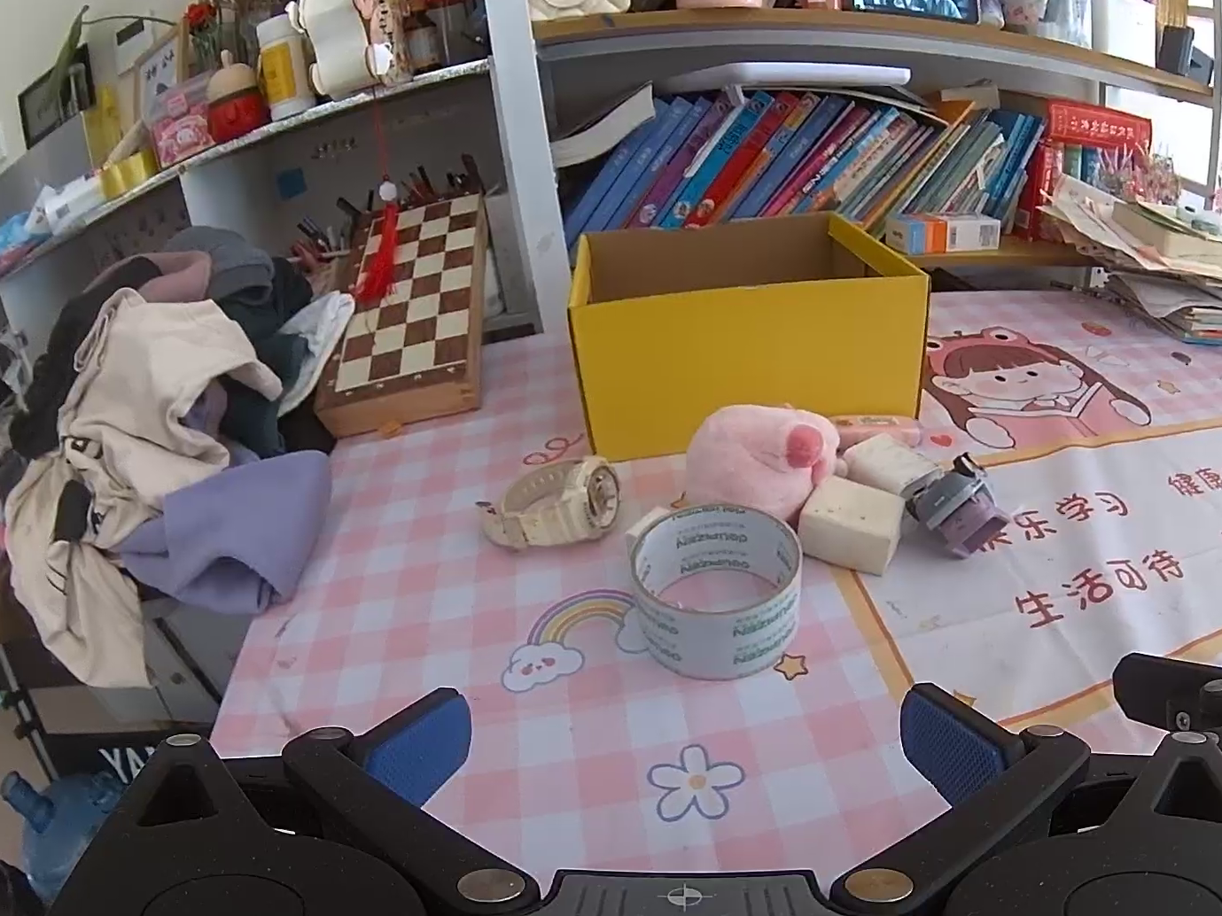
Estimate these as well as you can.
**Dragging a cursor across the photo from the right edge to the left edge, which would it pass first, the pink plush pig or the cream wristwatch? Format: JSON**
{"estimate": "the pink plush pig"}

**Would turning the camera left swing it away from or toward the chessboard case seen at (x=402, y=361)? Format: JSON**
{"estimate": "toward"}

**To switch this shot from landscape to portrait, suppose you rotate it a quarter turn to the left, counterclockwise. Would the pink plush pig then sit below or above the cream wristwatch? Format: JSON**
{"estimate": "above"}

